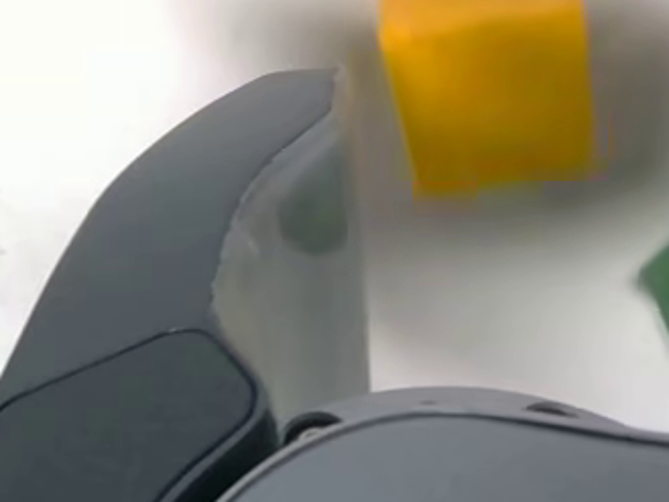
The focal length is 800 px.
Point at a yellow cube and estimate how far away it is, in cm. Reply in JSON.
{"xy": [484, 27], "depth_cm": 15.5}
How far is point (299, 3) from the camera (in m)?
0.196
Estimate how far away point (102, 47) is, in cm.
20.5
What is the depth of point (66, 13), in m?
0.200
